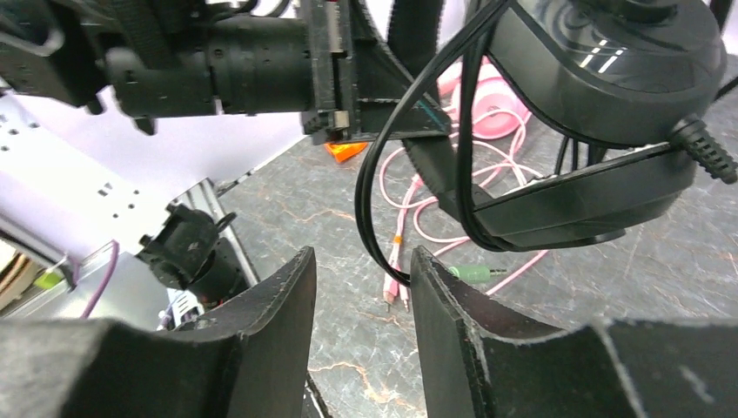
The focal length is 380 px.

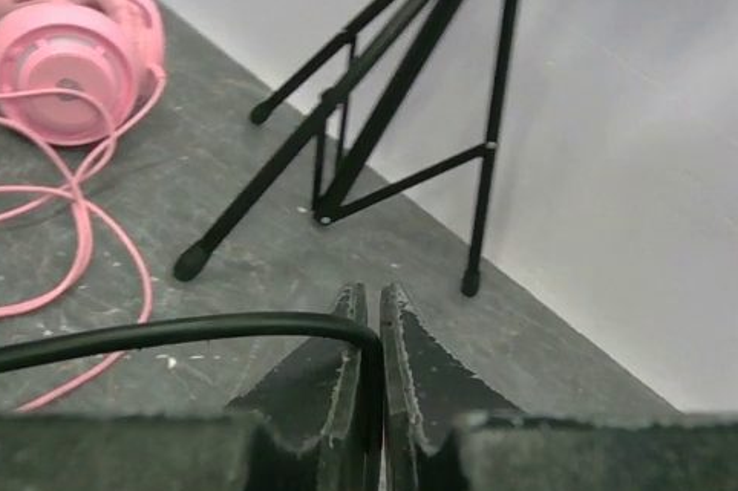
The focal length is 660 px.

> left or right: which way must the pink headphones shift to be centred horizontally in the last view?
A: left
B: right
B: right
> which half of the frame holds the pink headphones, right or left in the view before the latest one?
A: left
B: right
B: right
